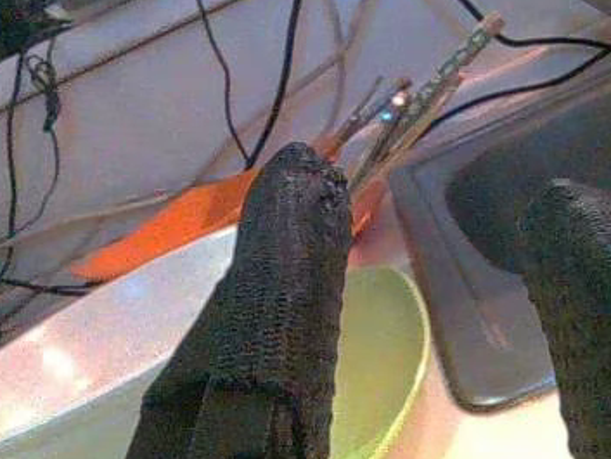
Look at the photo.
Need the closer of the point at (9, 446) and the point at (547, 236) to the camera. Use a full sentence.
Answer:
Of the point at (9, 446) and the point at (547, 236), the shallower in depth is the point at (547, 236).
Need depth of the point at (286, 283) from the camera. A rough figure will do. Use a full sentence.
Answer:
Measured from the camera, the point at (286, 283) is 7 centimeters away.
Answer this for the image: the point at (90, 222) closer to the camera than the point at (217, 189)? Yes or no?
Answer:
No.
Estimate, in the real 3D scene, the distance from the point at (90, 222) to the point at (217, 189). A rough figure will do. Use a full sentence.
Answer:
The vector from the point at (90, 222) to the point at (217, 189) has a length of 19 centimeters.
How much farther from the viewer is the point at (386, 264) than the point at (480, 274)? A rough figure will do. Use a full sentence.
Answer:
The point at (386, 264) is farther from the camera than the point at (480, 274) by 8 centimeters.
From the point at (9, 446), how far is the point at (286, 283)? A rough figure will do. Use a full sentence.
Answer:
The segment joining the point at (9, 446) and the point at (286, 283) has a length of 14 centimeters.
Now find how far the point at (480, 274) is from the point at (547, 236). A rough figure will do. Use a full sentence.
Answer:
In the real scene, the point at (547, 236) and the point at (480, 274) are separated by 25 centimeters, point to point.
